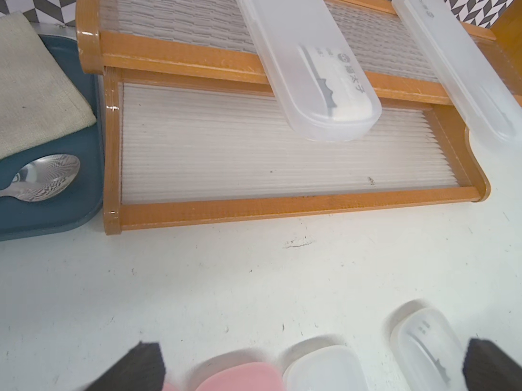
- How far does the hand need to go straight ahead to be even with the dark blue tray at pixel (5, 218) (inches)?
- That'd be 6in.
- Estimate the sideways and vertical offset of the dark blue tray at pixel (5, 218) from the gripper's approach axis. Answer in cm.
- You'd move 24cm to the left and 7cm down.
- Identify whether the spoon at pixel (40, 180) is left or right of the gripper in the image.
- Left, I think.
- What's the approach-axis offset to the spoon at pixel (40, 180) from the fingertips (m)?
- 0.18m in the pointing direction.
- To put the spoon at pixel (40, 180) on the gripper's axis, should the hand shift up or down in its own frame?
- Go down.
